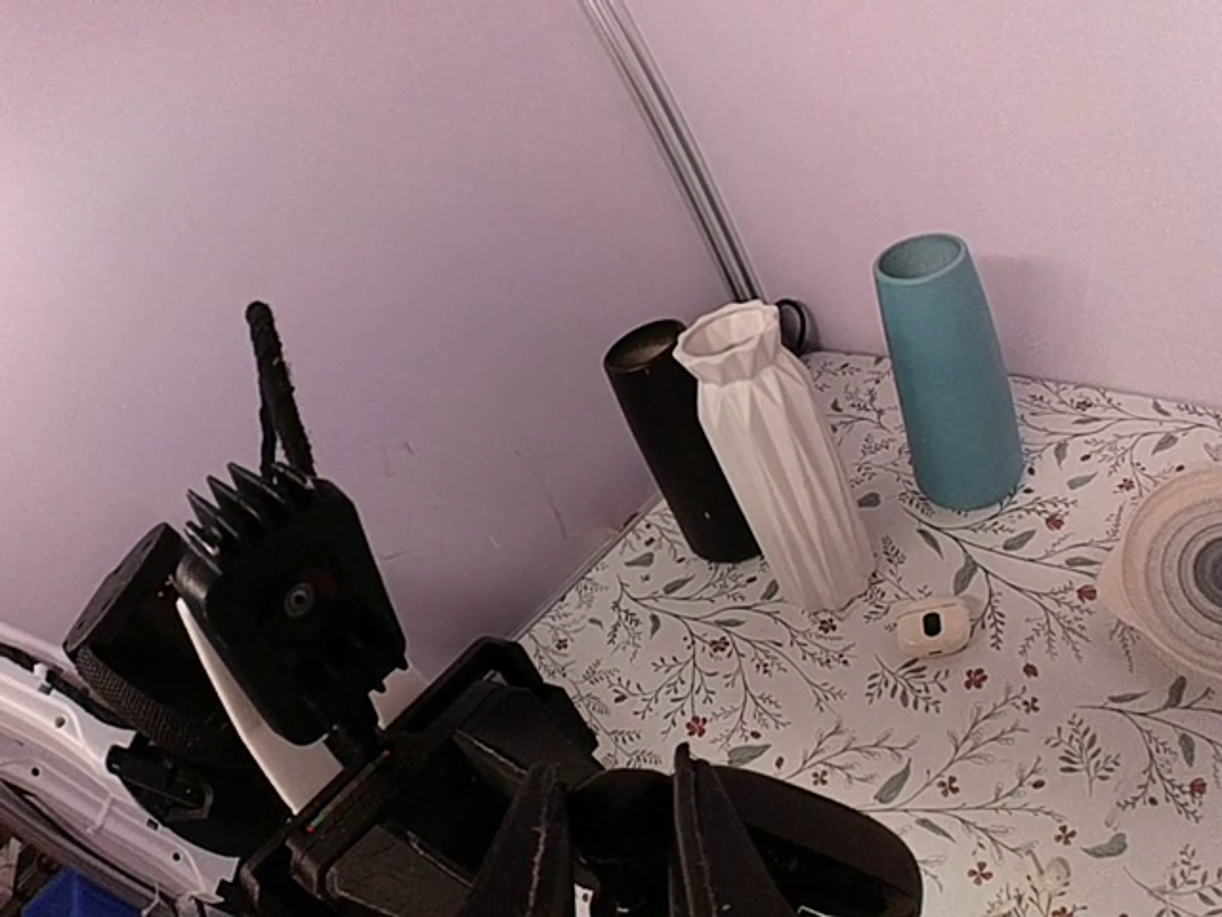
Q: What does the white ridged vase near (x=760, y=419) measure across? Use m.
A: Around 0.073 m across.
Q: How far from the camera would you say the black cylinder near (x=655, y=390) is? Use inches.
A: Around 18.9 in.
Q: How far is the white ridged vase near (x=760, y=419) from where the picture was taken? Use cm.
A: About 39.0 cm from the camera.
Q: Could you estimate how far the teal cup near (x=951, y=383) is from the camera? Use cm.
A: About 41.4 cm from the camera.
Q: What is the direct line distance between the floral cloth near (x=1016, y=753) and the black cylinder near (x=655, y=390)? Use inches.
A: Roughly 14.0 in in a straight line.
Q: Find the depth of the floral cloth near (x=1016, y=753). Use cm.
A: 32.1 cm, roughly.
